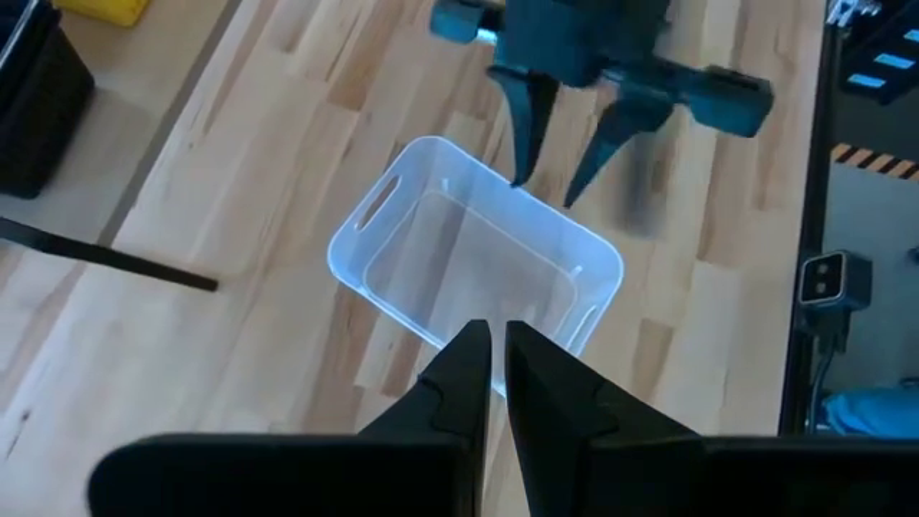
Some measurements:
Tell me which way, left or right, the TCP should go for the black basket seen at (46, 78).
(A) left
(B) right
A
My hand camera: how far up or down to the black basket seen at (46, 78) from my aim?
(A) down 6 centimeters
(B) up 6 centimeters
B
Could you estimate how far the black basket seen at (46, 78) is from the camera?
(A) 26 centimeters
(B) 63 centimeters
(C) 98 centimeters
(D) 41 centimeters
A
